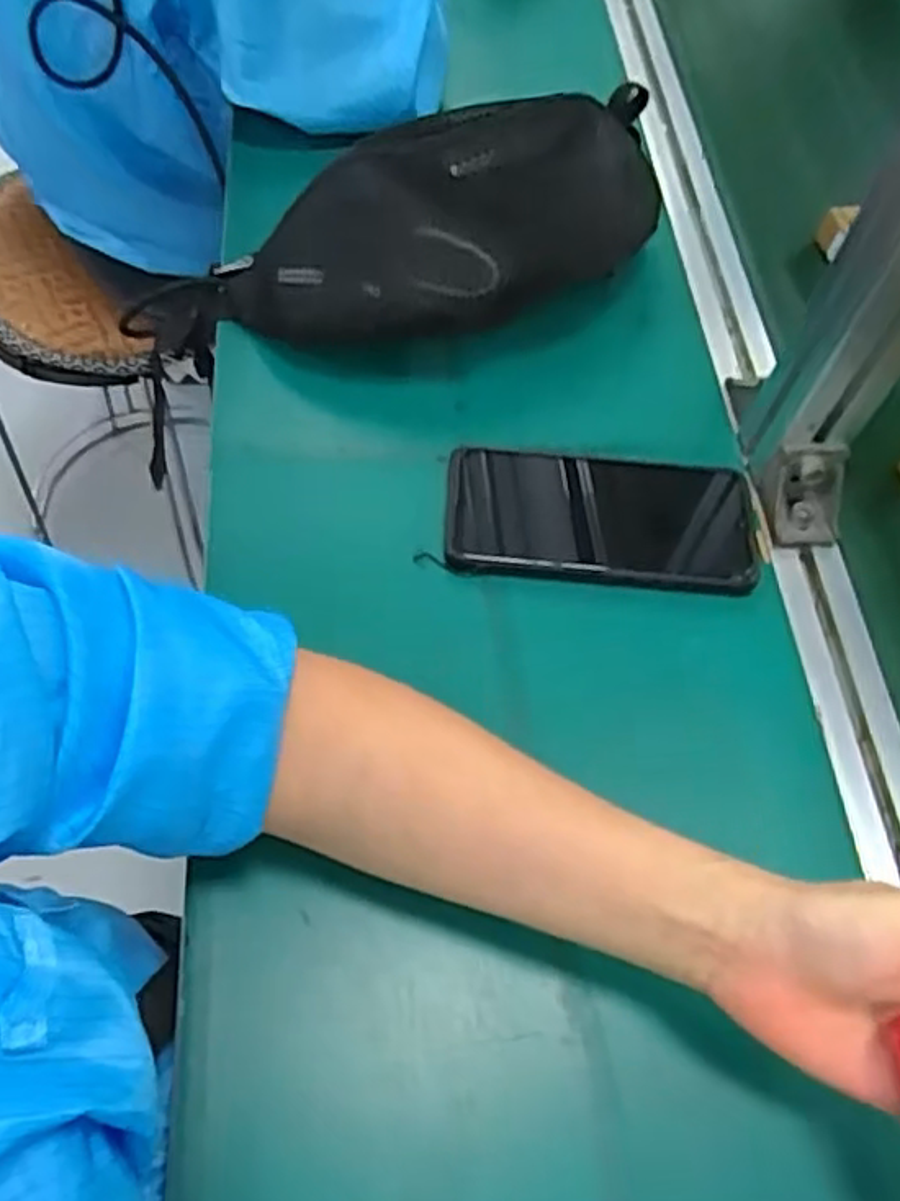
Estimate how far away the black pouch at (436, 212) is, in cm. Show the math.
Edge pixels: (214, 274), (662, 209)
Physical span ≈ 26.9 cm
Span in pixels = √((662 - 214)² + (274 - 209)²) = 453 px
Focal length ≈ 940 px
Distance from the camera = focal length × physical span / span in pixels = 940 × 26.9 / 453 = 55.8 cm
